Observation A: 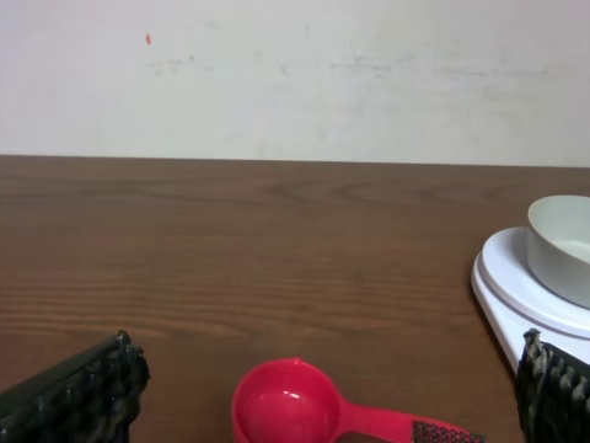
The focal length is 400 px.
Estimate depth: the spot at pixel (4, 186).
The picture puts the spot at pixel (4, 186) at a depth of 0.546 meters.

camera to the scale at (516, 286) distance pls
From where the picture was taken, the scale at (516, 286) is about 0.307 meters away.

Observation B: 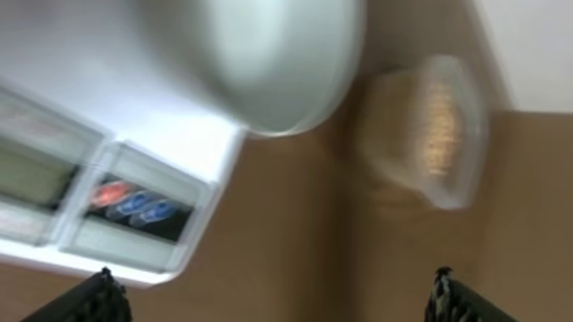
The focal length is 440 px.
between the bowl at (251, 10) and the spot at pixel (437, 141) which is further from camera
As for the bowl at (251, 10) and the spot at pixel (437, 141), the farther away is the spot at pixel (437, 141).

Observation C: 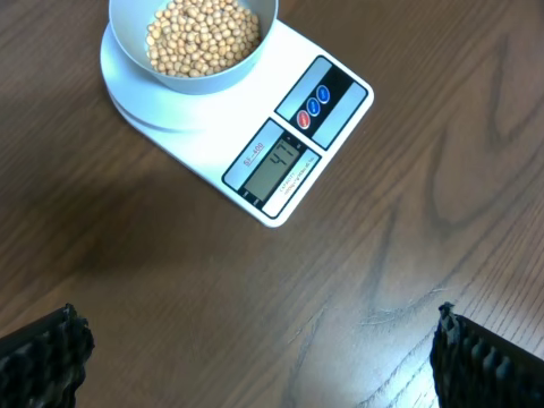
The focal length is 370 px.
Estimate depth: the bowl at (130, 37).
Seen from the camera, the bowl at (130, 37) lies at a depth of 0.268 meters.

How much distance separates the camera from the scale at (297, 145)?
The z-distance from the camera to the scale at (297, 145) is 0.307 meters.

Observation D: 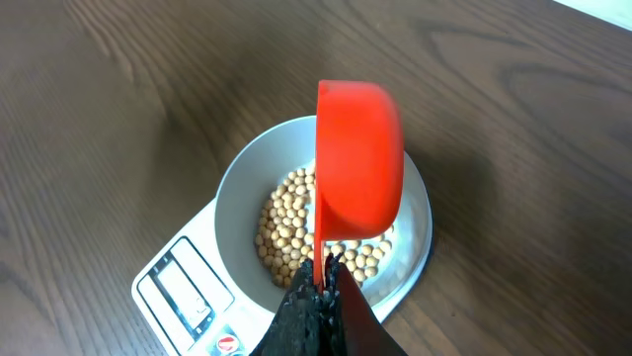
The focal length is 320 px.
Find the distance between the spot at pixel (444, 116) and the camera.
The camera sees the spot at pixel (444, 116) at a depth of 0.283 meters.

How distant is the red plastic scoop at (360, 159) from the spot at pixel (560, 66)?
The straight-line distance between the spot at pixel (560, 66) and the red plastic scoop at (360, 159) is 0.295 meters.

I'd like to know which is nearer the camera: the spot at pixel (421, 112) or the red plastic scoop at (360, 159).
Checking the spot at pixel (421, 112) against the red plastic scoop at (360, 159), the one with less depth is the red plastic scoop at (360, 159).

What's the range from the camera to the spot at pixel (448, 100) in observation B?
The camera is separated from the spot at pixel (448, 100) in observation B by 0.443 meters.

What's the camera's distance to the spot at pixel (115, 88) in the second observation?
The range from the camera to the spot at pixel (115, 88) in the second observation is 0.200 meters.

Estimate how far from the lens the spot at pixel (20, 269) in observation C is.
The spot at pixel (20, 269) in observation C lies at roughly 0.298 meters from the camera.

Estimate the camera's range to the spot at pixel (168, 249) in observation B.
The camera is separated from the spot at pixel (168, 249) in observation B by 0.246 meters.

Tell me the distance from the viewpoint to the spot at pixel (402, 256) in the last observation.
The spot at pixel (402, 256) in the last observation is at a depth of 0.201 meters.

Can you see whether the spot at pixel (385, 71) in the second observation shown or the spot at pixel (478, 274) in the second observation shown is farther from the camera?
Of the spot at pixel (385, 71) in the second observation shown and the spot at pixel (478, 274) in the second observation shown, the one sitting further away is the spot at pixel (478, 274) in the second observation shown.

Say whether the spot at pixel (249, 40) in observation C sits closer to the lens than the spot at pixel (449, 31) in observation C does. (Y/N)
Y

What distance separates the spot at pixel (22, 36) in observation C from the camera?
The spot at pixel (22, 36) in observation C lies at roughly 0.341 meters from the camera.

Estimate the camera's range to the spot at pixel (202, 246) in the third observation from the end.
The spot at pixel (202, 246) in the third observation from the end has a depth from the camera of 0.290 meters.

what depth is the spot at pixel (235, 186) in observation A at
The distance from the camera to the spot at pixel (235, 186) in observation A is 0.543 meters.

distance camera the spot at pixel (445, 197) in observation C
The spot at pixel (445, 197) in observation C sits 0.320 meters from the camera.

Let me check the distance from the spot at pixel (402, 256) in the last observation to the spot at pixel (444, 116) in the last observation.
Measured point to point, the spot at pixel (402, 256) in the last observation and the spot at pixel (444, 116) in the last observation are 0.145 meters apart.

